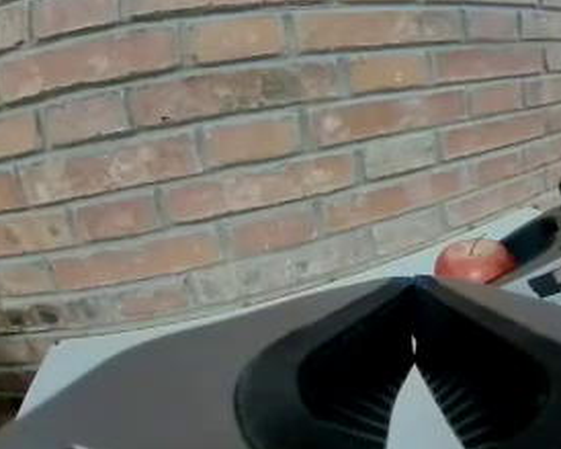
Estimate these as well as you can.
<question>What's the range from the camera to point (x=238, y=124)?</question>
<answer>35.8 cm</answer>
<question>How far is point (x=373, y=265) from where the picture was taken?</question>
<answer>45.1 cm</answer>
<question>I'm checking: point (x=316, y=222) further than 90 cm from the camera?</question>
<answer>no</answer>
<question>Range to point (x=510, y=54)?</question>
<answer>32.9 cm</answer>
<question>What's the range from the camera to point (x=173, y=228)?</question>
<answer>40.3 cm</answer>
